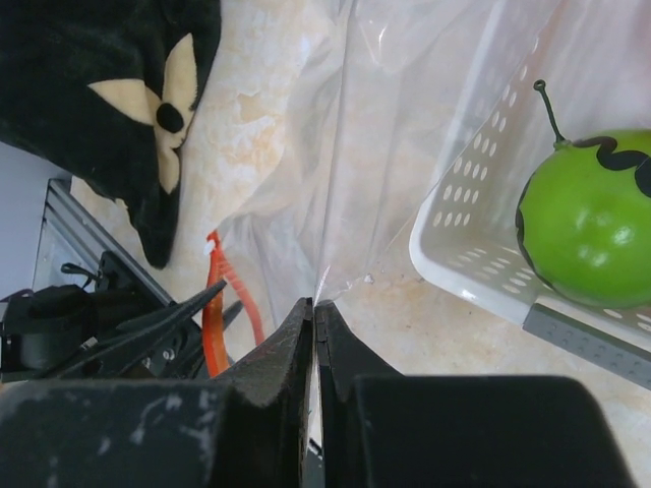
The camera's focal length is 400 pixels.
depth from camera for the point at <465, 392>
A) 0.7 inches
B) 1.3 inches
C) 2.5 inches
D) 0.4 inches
B) 1.3 inches
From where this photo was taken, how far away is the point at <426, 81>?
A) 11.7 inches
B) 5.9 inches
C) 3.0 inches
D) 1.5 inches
A) 11.7 inches
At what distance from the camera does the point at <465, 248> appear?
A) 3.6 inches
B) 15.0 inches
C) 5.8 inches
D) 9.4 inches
D) 9.4 inches
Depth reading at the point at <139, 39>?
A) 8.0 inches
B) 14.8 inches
B) 14.8 inches
